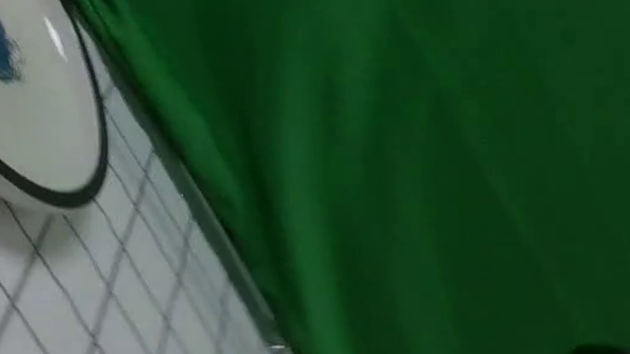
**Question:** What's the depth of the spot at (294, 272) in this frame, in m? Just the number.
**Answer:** 0.710

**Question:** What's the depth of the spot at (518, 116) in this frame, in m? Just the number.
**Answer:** 0.692

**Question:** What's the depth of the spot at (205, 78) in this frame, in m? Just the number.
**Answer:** 0.654

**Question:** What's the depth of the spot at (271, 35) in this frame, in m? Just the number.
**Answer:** 0.647

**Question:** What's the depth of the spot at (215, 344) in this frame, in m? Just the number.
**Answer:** 0.587

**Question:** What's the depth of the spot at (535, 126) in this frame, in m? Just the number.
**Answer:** 0.696

